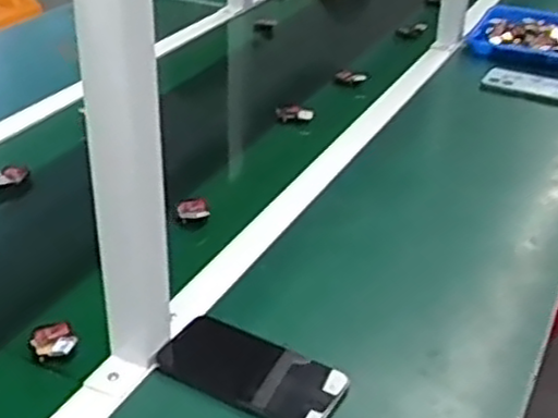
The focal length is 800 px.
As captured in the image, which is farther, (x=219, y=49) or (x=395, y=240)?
(x=219, y=49)

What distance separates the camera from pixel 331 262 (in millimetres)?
830

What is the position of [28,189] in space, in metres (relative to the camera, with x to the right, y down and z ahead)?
(-0.301, -0.023, 0.953)

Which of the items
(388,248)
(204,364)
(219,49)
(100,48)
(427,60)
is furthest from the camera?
(219,49)

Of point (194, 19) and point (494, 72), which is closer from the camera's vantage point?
point (494, 72)

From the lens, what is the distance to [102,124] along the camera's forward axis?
1.908ft

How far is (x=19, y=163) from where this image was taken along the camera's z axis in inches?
37.09

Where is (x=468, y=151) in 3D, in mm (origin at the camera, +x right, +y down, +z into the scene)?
(253, -76, 1067)

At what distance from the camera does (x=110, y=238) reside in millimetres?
632

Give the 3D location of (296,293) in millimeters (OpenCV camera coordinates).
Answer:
(19, 87, 821)

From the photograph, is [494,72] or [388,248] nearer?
[388,248]

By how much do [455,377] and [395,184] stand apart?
11.86 inches

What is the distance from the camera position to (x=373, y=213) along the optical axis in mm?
887

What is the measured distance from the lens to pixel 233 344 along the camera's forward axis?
69.2 centimetres

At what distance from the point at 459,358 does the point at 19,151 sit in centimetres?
56.0

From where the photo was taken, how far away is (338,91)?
1214 mm

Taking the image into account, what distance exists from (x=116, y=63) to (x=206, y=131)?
3.805ft

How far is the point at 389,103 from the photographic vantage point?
134.6 cm

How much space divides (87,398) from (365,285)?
1.012ft

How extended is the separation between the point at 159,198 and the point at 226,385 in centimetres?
16.3

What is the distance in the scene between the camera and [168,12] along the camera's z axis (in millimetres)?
1580

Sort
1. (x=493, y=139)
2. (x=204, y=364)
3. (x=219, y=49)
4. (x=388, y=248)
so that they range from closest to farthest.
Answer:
1. (x=204, y=364)
2. (x=388, y=248)
3. (x=493, y=139)
4. (x=219, y=49)

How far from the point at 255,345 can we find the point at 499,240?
0.32 m
